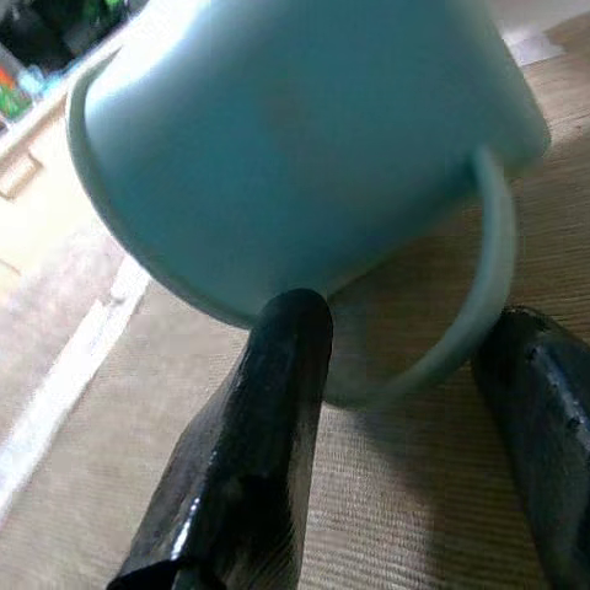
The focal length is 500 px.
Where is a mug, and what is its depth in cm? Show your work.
Position in the image: (263, 146)
Edges: (92, 202), (511, 202)
Span in pixels = 511 − 92 = 419 px
Physical span ≈ 8.3 cm
Depth = focal length × physical span / span in pixels = 500 × 8.3 / 419 = 9.9 cm
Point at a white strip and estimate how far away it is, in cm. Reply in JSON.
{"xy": [15, 461], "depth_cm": 18.8}
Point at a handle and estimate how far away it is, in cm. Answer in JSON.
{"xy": [487, 295], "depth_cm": 8.8}
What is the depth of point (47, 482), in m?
0.165
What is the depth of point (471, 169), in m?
0.097
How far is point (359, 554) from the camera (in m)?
0.090
